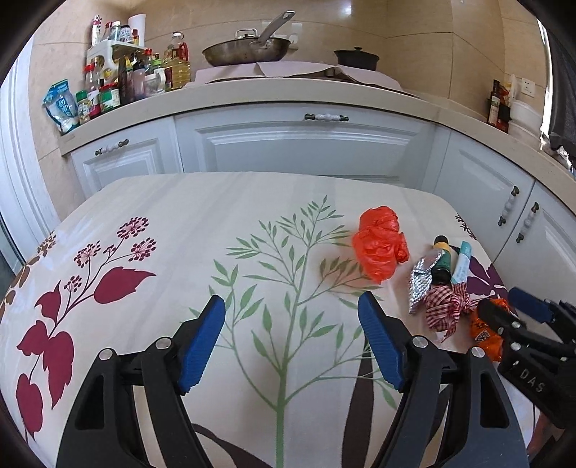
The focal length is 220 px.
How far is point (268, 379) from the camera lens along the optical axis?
12.7cm

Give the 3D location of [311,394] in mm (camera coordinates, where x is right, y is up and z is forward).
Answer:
(13, -100, 119)

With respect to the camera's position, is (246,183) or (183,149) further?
(183,149)

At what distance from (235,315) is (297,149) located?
1.644ft

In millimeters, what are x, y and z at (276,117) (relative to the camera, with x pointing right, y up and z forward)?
(-36, 310, 490)

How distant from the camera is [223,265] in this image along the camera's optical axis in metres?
0.21

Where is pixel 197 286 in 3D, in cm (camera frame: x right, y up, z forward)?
(-8.6, -4.1, 18.6)

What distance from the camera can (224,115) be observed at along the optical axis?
460 mm

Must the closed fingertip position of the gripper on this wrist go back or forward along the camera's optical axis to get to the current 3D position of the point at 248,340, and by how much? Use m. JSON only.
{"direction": "forward", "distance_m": 0.019}

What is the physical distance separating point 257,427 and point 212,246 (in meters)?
0.18

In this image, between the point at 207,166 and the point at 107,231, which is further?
the point at 207,166

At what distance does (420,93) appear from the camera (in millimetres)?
670

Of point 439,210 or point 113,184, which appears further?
point 113,184

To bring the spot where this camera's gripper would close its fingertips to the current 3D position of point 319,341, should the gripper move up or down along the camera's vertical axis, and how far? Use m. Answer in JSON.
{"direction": "down", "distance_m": 0.039}

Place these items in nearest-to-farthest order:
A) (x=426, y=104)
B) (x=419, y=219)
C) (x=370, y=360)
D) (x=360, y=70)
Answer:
(x=370, y=360) → (x=419, y=219) → (x=426, y=104) → (x=360, y=70)

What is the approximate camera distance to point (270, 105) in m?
0.47

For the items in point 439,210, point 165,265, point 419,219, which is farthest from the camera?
point 439,210

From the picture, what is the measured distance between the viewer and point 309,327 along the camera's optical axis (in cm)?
16.0

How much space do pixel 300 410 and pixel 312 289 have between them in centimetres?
10.3

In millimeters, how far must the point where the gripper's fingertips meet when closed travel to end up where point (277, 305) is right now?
48

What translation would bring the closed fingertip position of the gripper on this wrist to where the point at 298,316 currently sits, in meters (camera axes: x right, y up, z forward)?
(0.006, -0.024, 0.036)

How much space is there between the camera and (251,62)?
0.52 m

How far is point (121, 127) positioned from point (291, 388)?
2.123ft

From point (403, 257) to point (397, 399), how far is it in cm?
13.3

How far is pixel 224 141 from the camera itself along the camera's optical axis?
50.9cm

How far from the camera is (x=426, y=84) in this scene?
0.62m

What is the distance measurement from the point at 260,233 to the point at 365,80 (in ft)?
1.89
